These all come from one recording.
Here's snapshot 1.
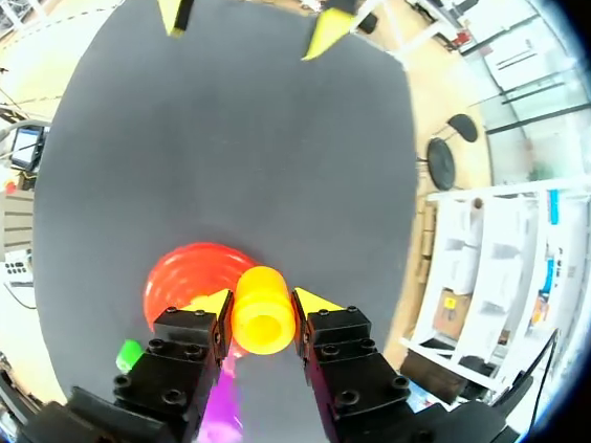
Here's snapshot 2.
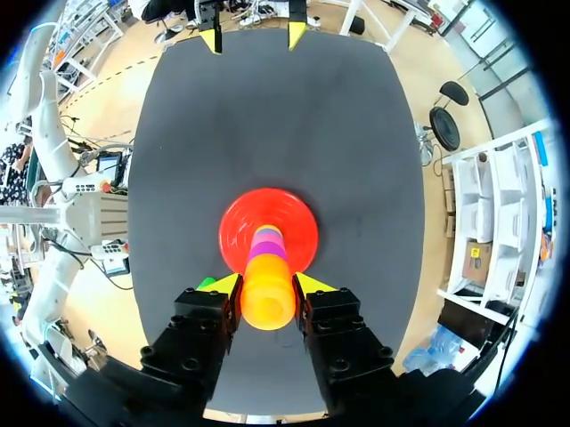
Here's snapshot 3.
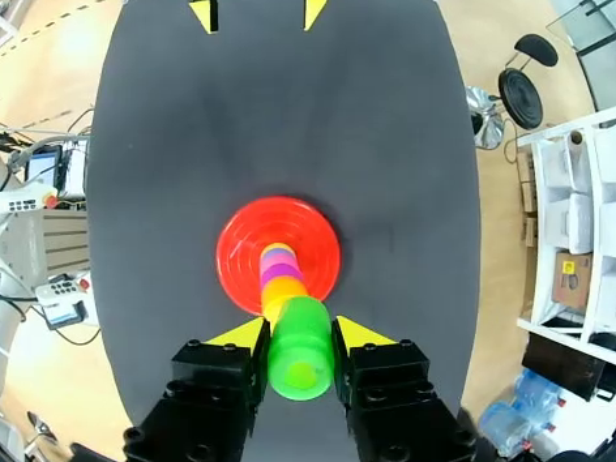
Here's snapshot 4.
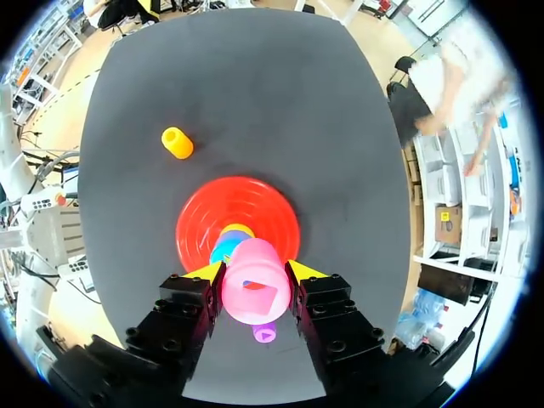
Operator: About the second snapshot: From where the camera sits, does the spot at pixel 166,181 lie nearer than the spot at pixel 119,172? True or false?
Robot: True.
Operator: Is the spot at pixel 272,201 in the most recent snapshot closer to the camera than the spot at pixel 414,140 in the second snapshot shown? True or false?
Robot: True.
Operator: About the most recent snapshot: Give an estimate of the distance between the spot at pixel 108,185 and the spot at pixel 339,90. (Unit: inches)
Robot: 17.9 inches.
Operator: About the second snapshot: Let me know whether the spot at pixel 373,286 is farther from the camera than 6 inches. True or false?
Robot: True.
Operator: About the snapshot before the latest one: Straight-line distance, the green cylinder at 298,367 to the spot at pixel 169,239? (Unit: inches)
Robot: 13.4 inches.
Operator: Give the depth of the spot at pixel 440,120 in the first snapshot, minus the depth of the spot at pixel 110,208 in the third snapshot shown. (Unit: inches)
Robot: 45.8 inches.
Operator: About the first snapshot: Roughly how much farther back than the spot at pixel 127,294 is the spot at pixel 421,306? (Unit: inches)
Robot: 48.3 inches.
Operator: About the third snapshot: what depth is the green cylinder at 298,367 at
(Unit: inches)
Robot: 3.7 inches.
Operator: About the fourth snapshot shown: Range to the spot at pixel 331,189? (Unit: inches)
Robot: 10.3 inches.
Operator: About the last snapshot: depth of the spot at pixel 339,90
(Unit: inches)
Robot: 10.8 inches.
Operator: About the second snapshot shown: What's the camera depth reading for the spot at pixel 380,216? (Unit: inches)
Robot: 12.8 inches.
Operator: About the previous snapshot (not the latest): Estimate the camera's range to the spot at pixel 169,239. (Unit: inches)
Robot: 14.5 inches.
